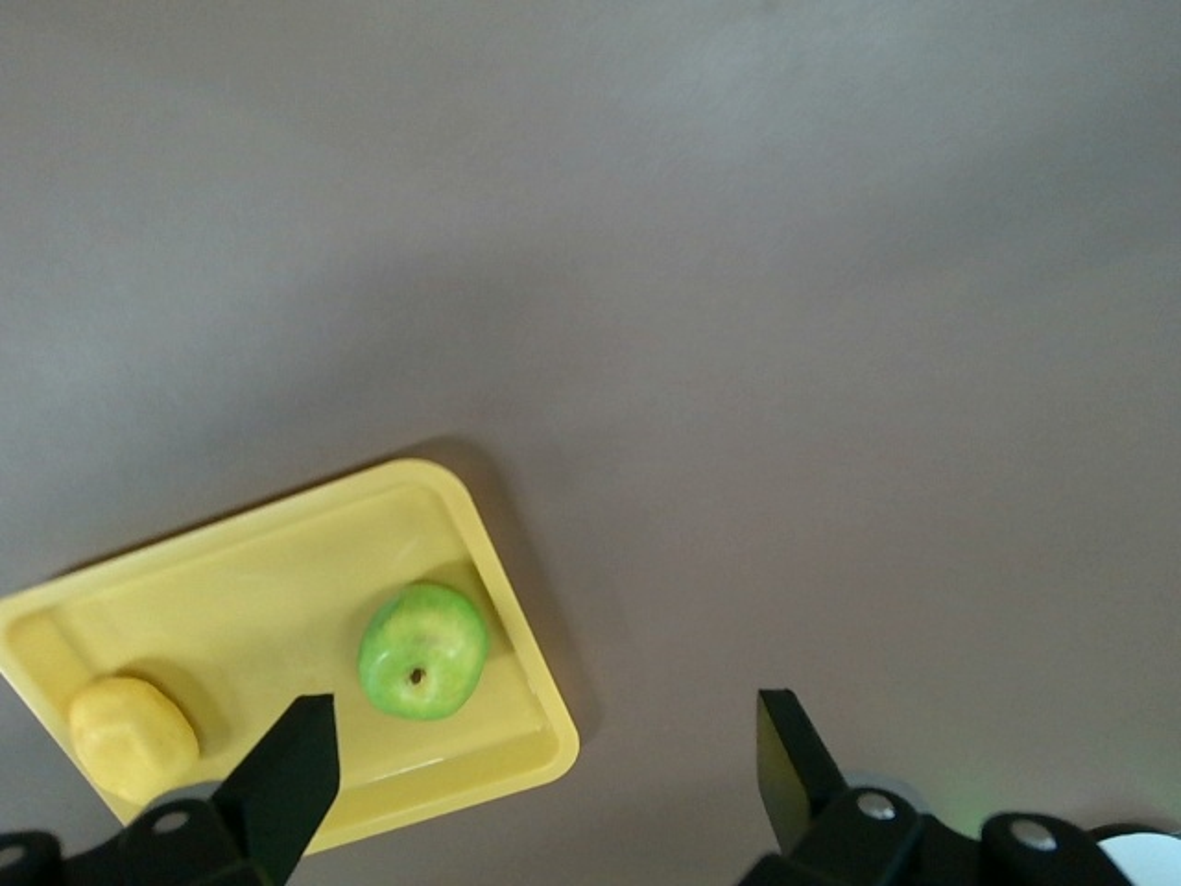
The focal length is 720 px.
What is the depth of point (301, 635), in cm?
48.4
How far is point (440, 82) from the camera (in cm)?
37.6
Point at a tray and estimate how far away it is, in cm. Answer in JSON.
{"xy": [242, 556], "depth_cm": 45.9}
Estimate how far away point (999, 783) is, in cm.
56.7
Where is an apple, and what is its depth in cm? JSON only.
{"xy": [427, 650], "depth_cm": 42.1}
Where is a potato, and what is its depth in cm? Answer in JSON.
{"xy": [130, 737], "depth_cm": 45.6}
